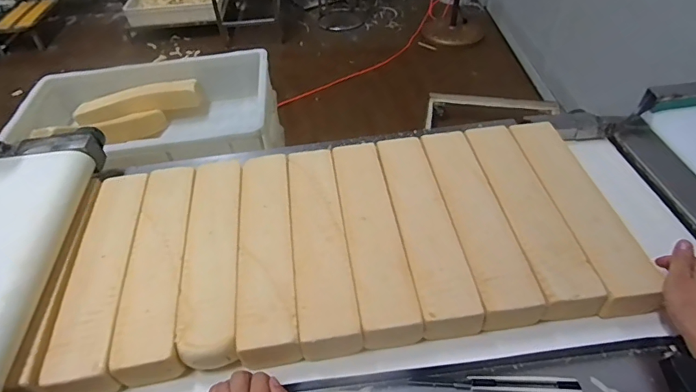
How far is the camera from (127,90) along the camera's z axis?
1335mm

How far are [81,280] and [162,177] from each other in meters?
0.22

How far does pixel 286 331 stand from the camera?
54.3cm

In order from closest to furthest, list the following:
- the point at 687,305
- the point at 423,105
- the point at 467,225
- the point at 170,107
the point at 687,305
the point at 467,225
the point at 170,107
the point at 423,105

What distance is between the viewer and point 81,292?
0.60m

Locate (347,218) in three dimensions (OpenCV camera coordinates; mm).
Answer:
(-1, 35, 673)

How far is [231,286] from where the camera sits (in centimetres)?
59.5

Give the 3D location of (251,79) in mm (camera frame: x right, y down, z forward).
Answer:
(-295, -358, 1363)

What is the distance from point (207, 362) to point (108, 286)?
18.2 centimetres

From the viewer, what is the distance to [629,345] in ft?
1.83

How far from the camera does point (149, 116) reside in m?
1.29

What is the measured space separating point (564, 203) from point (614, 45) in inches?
64.42

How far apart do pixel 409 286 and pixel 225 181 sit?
0.36m

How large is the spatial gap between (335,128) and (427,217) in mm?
1929

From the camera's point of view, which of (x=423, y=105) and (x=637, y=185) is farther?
(x=423, y=105)

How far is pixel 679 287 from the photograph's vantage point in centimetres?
53.8

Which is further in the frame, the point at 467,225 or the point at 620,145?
the point at 620,145

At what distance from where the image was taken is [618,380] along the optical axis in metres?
0.56

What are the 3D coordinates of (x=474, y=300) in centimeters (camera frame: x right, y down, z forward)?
(15.9, 13.2, 56.2)

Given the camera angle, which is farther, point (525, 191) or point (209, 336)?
point (525, 191)

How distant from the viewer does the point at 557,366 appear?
0.55 metres

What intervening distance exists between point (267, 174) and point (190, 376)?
333 mm

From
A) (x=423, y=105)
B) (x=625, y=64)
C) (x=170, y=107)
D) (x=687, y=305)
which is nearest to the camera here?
(x=687, y=305)
